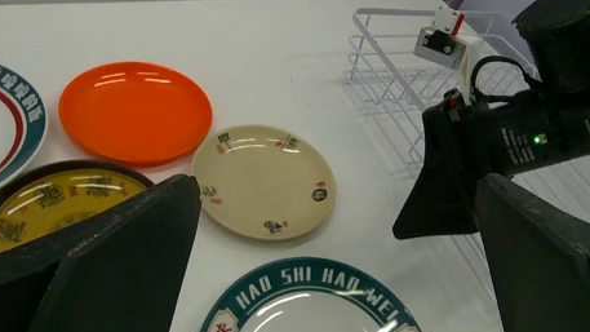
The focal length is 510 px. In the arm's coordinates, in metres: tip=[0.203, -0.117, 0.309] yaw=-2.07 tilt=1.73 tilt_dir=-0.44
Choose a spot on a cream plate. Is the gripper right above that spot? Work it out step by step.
Cream plate: pixel (267, 185)
Where the gripper would land: below the image
Offset right in the image: about 0.011 m
Offset up in the image: about 0.257 m
Image right, in the arm's axes = (cos(yaw), sin(yaw)) = (cos(-2.07), sin(-2.07)) = (-0.479, -0.878)
Image up, in the arm's axes = (-sin(yaw), cos(yaw)) = (0.878, -0.479)
Move = offset right * image right + offset up * image up = 0.011 * (-0.479, -0.878) + 0.257 * (0.878, -0.479) = (0.220, -0.133) m
New position = tip + move = (0.203, -0.117) + (0.220, -0.133) = (0.423, -0.250) m
Distance to move = sqrt(0.220^2 + (-0.133)^2) = 0.257 m
Lined up (within 0.02 m)? 0.257 >= 0.02, so no
